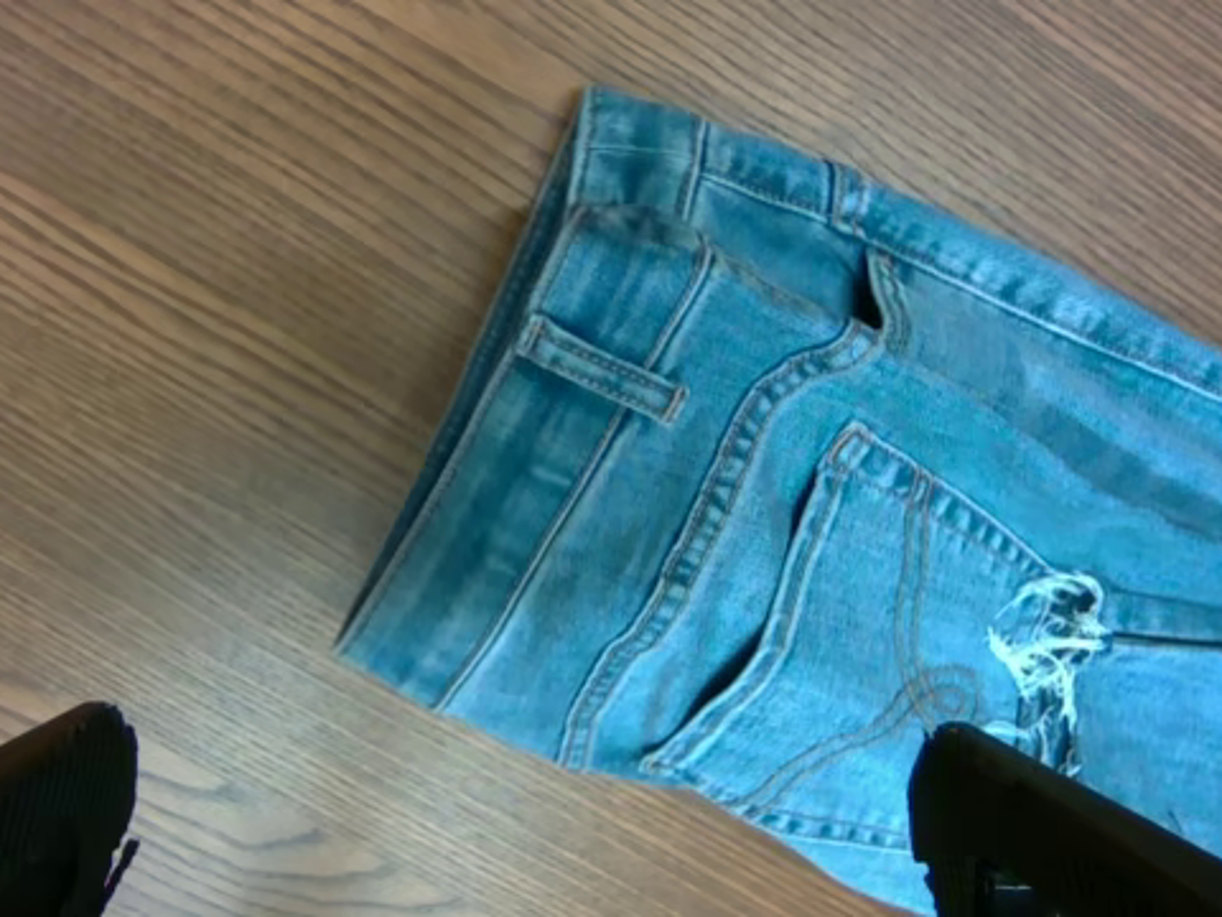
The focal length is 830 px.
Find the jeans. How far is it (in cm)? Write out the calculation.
Pixel: (782, 459)
Edges: (805, 852), (1064, 268)
Size in the image = sqrt((1064 - 805)^2 + (852 - 268)^2) = 639 px
True size: about 23.3 cm
Depth = focal length * true size / size in the image = 830 * 23.3 / 639 = 30.3 cm
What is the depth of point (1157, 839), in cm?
6.6
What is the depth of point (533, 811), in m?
0.320
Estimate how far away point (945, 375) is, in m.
0.279
